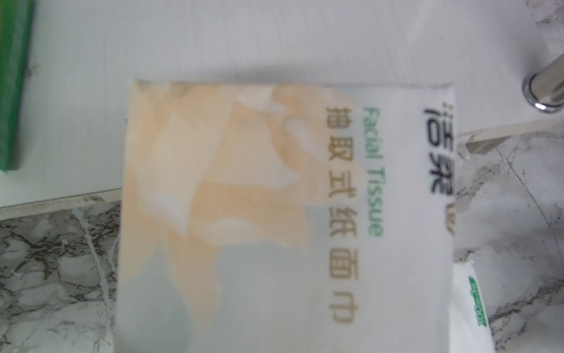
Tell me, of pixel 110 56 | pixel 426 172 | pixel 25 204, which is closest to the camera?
pixel 426 172

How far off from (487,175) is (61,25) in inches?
13.72

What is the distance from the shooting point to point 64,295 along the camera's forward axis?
0.630ft

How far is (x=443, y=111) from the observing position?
0.242ft

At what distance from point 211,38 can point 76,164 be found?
114 mm

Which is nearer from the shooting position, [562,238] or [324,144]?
[324,144]

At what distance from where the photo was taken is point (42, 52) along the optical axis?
0.195m

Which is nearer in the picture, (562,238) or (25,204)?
(25,204)

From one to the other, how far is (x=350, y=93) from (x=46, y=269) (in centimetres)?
24.4

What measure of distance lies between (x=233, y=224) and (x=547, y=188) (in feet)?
1.002

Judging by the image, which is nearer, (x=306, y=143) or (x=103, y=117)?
(x=306, y=143)

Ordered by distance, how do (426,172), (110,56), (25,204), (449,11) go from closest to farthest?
(426,172)
(25,204)
(110,56)
(449,11)

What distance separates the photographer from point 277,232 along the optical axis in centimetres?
6.2

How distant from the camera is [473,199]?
9.61 inches

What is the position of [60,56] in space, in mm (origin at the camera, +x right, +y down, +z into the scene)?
(-149, -74, 194)

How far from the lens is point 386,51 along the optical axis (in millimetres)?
202

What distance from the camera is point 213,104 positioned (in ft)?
0.235

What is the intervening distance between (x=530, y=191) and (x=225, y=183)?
292mm

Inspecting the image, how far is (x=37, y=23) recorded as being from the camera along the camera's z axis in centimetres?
20.3

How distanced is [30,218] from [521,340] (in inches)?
15.06

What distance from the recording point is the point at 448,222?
6.6 cm

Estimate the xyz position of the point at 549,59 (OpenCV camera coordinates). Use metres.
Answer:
(0.184, -0.075, 0.214)

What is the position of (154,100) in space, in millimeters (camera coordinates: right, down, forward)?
(-32, -17, 72)
